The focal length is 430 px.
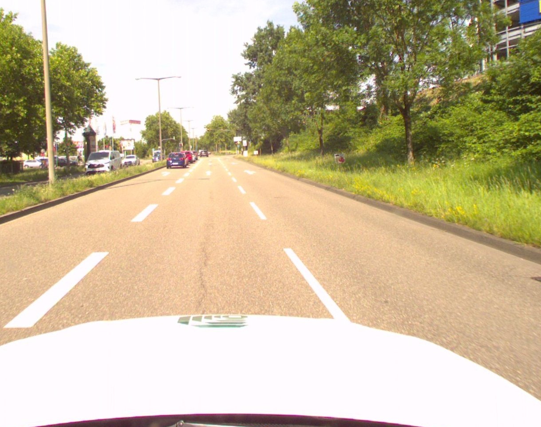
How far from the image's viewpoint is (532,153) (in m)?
14.0

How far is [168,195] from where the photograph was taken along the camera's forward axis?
14.9 m

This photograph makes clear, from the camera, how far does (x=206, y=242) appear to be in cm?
735

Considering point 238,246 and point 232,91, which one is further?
point 232,91

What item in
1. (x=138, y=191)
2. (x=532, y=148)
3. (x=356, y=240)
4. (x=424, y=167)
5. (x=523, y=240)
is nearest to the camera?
(x=523, y=240)

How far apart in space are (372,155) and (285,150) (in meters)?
29.4

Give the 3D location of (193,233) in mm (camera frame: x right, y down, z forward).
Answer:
(-1497, 377, 8100)

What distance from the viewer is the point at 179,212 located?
11036 millimetres

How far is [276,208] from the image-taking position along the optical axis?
11706 mm

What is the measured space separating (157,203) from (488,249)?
871 cm

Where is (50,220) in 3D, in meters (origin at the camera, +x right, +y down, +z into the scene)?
(-5.14, 0.19, 9.48)

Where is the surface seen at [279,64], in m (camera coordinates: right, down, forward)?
(0.54, -10.78, 30.80)

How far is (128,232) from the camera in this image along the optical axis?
819 cm

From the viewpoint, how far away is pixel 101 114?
40434 millimetres

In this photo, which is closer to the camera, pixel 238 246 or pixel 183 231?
pixel 238 246

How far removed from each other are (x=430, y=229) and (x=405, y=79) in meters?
10.6

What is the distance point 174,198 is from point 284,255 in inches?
331

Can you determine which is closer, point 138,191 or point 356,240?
point 356,240

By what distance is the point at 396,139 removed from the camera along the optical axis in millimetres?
29541

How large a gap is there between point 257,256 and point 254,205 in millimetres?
5895

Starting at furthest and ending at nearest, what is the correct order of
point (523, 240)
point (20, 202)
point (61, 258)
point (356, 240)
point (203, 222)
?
point (20, 202), point (203, 222), point (356, 240), point (523, 240), point (61, 258)

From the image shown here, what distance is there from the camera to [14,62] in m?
23.9

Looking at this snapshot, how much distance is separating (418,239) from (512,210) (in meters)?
1.49
